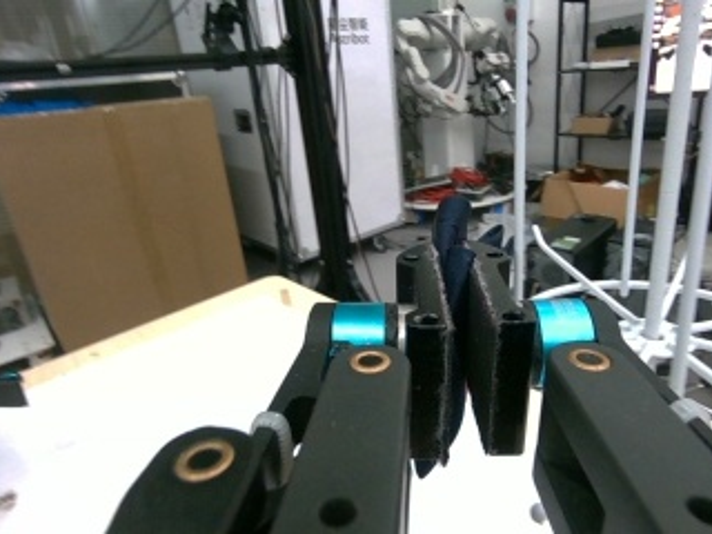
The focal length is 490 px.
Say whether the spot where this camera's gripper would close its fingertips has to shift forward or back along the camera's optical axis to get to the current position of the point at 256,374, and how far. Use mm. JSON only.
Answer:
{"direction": "forward", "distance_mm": 427}

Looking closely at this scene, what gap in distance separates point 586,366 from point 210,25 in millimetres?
1390

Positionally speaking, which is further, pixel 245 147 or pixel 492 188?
pixel 492 188

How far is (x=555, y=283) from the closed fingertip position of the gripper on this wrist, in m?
1.540

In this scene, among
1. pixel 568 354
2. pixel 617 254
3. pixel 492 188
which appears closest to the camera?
pixel 568 354

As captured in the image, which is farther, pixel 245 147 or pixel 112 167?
pixel 245 147

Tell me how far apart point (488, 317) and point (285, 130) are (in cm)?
185.9

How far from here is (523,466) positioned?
369mm

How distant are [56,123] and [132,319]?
74.5cm

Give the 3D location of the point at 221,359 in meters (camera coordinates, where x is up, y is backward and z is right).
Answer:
(-0.107, -0.577, -0.155)

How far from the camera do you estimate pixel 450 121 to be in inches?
116.25

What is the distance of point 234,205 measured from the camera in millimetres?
2584

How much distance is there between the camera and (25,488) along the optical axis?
16.85 inches

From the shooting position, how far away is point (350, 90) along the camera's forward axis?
2319 mm

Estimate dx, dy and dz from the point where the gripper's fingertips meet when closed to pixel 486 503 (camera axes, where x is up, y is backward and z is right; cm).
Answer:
(-16.6, -23.2, 7.6)

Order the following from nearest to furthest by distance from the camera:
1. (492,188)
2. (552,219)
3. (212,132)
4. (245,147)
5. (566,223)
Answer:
1. (566,223)
2. (212,132)
3. (245,147)
4. (552,219)
5. (492,188)

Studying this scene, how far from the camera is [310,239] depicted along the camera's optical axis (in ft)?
7.181

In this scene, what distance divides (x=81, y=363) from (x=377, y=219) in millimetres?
2099

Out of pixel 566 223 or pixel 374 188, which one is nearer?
pixel 566 223

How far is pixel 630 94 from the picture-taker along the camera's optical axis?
9.224 feet

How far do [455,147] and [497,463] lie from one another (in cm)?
286.9

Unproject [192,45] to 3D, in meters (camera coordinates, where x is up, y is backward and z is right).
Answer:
(1.132, -2.537, -0.828)

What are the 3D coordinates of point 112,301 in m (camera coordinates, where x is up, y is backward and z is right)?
(-0.130, -1.906, -0.913)

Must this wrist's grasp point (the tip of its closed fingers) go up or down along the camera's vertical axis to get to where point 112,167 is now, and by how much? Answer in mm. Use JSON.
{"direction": "up", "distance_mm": 360}

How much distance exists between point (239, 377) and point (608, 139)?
2.789 metres

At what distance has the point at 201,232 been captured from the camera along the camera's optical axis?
2.048 metres

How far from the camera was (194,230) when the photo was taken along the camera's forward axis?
2.028 m
